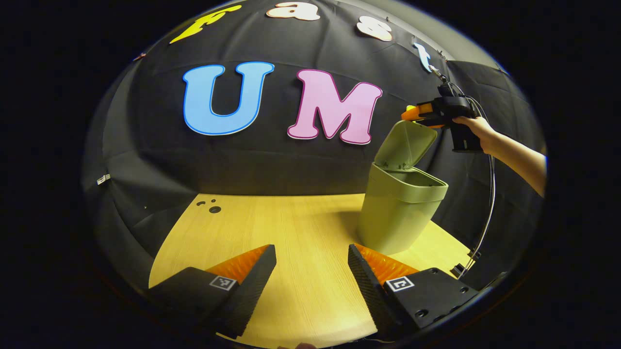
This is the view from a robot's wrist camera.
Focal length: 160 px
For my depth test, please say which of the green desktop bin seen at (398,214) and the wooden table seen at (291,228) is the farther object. The wooden table.
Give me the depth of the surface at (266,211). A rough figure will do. 23 inches.
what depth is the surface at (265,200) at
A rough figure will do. 26 inches.
